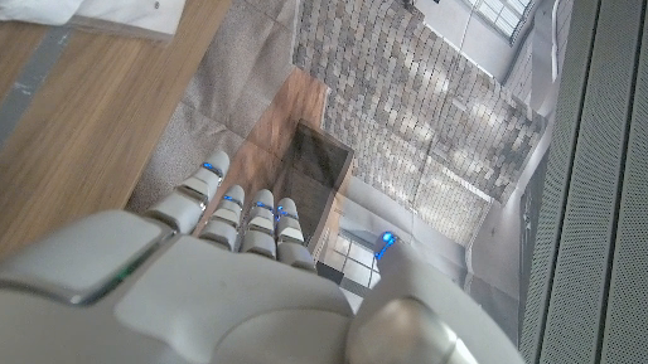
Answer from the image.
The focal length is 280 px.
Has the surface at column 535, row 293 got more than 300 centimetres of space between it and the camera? no
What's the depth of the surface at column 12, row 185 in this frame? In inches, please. 7.7 inches
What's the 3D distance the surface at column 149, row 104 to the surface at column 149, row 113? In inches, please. 0.7 inches
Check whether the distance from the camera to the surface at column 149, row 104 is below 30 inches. yes
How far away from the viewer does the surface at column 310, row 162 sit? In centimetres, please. 52.8 centimetres
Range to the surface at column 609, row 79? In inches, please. 57.4 inches
